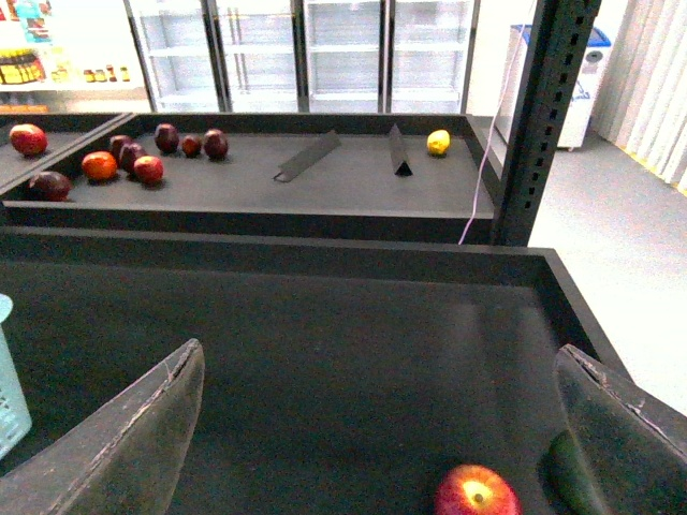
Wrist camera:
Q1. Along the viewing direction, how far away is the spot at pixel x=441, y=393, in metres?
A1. around 0.579 m

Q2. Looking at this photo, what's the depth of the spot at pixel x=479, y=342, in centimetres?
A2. around 66.0 cm

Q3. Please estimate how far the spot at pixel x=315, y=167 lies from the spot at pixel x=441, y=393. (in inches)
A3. around 32.9 in

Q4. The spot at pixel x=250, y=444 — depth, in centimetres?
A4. around 51.4 cm

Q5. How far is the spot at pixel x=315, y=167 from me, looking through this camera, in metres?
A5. around 1.247 m

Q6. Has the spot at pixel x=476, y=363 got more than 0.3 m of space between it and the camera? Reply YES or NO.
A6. YES

